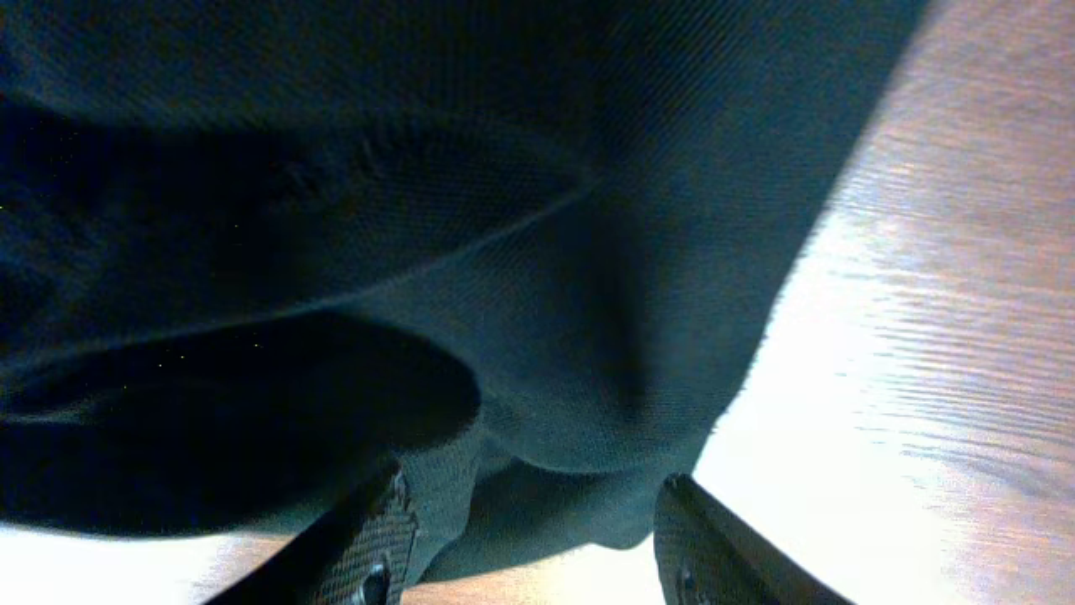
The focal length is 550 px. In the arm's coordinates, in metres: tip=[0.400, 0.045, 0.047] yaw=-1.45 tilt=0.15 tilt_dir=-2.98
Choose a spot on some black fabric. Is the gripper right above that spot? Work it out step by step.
Black fabric: pixel (479, 192)
Spot straight below the gripper: (532, 329)
Gap right in the picture ≈ -0.012 m
Gap up in the picture ≈ 0.037 m
Picture right, in the arm's axes = (cos(yaw), sin(yaw)) = (cos(-1.45), sin(-1.45)) = (0.121, -0.993)
Picture up, in the arm's axes = (-sin(yaw), cos(yaw)) = (0.993, 0.121)
Move = gap right × picture right + gap up × picture up = -0.012 × (0.121, -0.993) + 0.037 × (0.993, 0.121) = (0.035, 0.016) m
New position = tip + move = (0.400, 0.045) + (0.035, 0.016) = (0.435, 0.061) m
Length of the move = √(0.035² + 0.016²) = 0.038 m
Lined up (within 0.02 m)? 0.038 ≥ 0.02, so no
